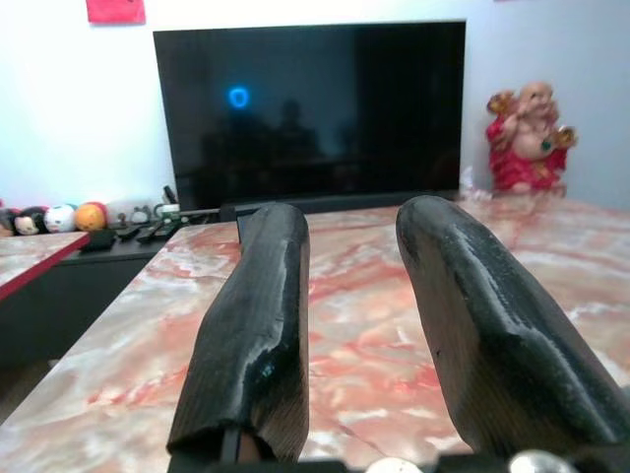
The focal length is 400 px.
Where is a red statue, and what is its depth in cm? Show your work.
Position in the image: (532, 138)
Edges: (486, 136), (575, 140)
Apparent span = √((575 − 486)² + (140 − 136)²) = 89 px
Real span ≈ 31.2 cm
Depth = focal length × real span ÷ apparent span = 400 × 31.2 ÷ 89 = 140.2 cm
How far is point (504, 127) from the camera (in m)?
1.409
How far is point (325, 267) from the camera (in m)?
0.579
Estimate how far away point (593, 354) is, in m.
0.065
